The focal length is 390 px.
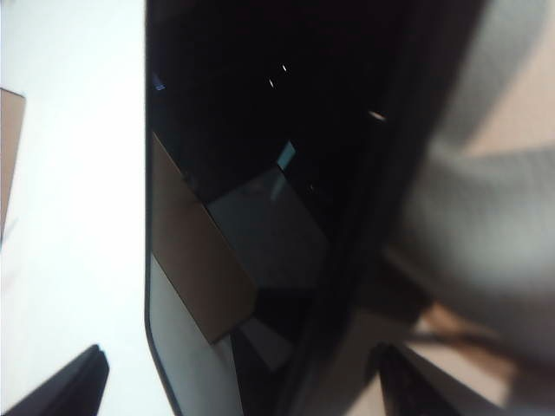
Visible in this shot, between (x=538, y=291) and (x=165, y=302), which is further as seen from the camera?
(x=165, y=302)

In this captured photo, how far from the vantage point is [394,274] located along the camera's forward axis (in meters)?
0.112

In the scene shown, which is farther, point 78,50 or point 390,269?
point 78,50

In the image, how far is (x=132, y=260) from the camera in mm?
199

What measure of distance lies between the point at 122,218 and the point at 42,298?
0.095 metres

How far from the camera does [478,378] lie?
95mm

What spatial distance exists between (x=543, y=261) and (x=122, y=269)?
0.596 ft

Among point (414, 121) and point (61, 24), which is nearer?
point (414, 121)

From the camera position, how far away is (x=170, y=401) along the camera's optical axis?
0.526 feet

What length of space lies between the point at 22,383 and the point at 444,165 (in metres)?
0.281

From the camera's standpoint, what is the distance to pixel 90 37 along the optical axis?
28.6 cm

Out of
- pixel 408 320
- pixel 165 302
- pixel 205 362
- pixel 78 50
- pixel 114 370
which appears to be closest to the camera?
pixel 114 370

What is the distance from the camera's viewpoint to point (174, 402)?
0.158 meters

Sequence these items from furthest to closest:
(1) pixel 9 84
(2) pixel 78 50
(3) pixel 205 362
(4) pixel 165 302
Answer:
(1) pixel 9 84 → (2) pixel 78 50 → (4) pixel 165 302 → (3) pixel 205 362

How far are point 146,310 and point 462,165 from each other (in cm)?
14.7

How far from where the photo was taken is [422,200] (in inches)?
4.29

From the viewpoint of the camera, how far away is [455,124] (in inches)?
4.17

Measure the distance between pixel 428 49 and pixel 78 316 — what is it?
0.714 ft

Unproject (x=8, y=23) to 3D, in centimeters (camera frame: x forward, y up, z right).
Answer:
(44.3, 20.7, -31.0)

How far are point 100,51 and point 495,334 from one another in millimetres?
283

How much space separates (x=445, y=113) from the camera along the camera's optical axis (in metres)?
0.108

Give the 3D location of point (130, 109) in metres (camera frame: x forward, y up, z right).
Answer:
(0.229, 0.056, -0.088)

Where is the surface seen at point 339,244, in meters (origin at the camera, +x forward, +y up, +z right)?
(0.123, -0.012, 0.018)
